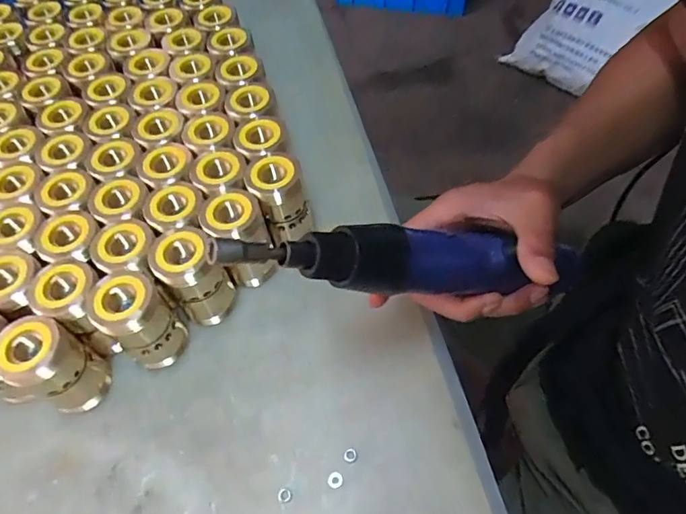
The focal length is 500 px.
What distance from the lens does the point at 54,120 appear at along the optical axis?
0.405 meters

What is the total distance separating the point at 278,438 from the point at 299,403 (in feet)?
0.084

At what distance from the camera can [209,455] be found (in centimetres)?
32.2

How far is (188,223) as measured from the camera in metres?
0.338

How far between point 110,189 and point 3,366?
134 millimetres

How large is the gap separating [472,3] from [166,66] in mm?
2083

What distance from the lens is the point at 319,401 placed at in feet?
1.086

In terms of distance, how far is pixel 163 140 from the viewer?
1.249ft

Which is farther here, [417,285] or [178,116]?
[178,116]

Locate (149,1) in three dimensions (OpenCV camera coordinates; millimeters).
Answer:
(-191, -252, 489)

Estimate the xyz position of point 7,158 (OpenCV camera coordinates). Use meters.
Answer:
(-0.258, -0.076, 0.380)

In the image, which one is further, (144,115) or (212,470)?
(144,115)

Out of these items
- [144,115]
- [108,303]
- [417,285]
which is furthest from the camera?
[144,115]

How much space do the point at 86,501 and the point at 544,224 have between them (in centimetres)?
32.7

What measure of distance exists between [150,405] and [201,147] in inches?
7.38

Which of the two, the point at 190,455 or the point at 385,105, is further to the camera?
the point at 385,105

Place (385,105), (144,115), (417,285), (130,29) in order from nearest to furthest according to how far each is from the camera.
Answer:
(417,285) → (144,115) → (130,29) → (385,105)

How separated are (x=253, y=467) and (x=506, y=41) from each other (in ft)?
7.079

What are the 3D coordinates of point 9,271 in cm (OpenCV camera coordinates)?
(-22.0, 1.0, 32.7)

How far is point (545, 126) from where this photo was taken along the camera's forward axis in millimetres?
1829

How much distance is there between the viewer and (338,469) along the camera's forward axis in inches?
12.16

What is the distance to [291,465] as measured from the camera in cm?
31.5

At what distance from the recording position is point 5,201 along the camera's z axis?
0.353 metres
